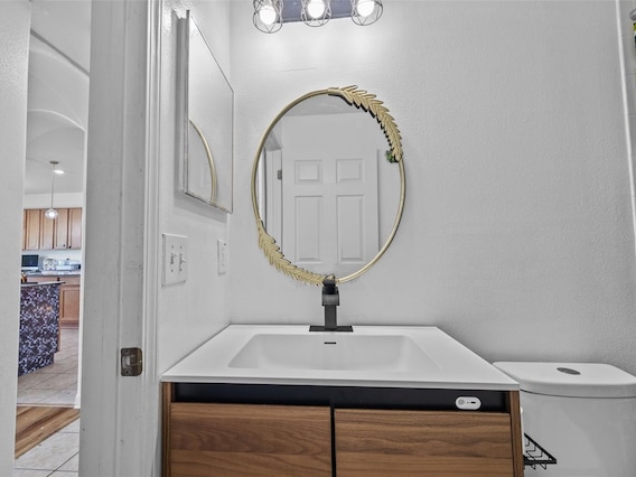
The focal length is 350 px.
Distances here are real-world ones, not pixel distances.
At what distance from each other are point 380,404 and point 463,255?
809 millimetres

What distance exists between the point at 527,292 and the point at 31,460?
7.96 feet

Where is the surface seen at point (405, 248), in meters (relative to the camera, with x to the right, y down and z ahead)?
(0.35, 0.04, 1.42)

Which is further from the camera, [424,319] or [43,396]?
[43,396]

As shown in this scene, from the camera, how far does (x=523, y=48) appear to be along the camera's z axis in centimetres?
144

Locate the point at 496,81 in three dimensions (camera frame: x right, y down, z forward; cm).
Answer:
(72, -64, 144)

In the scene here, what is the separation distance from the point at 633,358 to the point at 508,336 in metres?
0.43

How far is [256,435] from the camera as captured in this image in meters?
0.77

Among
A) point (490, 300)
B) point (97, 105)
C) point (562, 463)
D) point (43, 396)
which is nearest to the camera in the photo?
point (97, 105)

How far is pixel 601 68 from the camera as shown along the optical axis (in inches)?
55.7

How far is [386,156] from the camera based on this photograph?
4.69 feet

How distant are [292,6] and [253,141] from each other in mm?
596

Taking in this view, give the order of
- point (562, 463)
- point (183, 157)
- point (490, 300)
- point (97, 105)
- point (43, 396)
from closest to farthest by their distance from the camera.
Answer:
point (97, 105) < point (183, 157) < point (562, 463) < point (490, 300) < point (43, 396)

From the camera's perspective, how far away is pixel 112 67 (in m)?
0.77

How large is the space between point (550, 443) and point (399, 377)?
27.9 inches

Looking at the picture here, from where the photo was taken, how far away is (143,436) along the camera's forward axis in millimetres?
737

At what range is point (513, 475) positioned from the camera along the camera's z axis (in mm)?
750

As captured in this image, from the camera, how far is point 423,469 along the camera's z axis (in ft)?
2.48

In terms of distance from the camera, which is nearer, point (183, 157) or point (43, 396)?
point (183, 157)

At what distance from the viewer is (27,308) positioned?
2.98 m

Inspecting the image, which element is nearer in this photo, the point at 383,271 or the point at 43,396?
the point at 383,271

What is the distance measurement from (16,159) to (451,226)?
136cm

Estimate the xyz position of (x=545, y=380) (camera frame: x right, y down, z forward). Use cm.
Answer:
(73, 45, 114)
